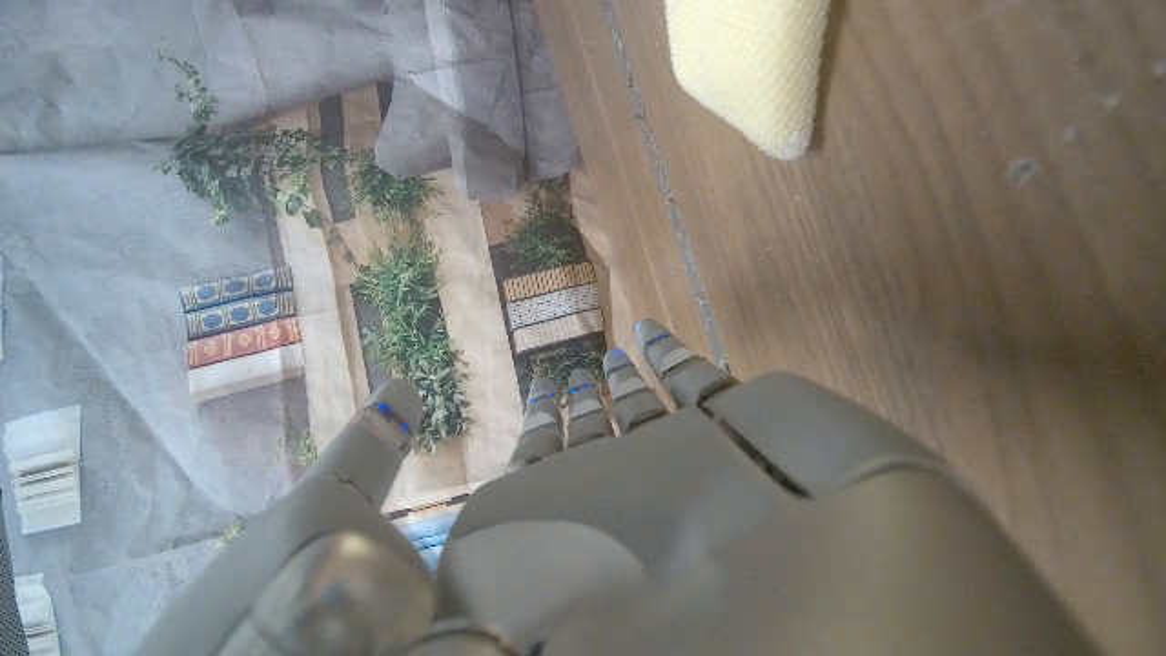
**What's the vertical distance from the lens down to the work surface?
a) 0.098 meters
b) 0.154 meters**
a) 0.098 meters

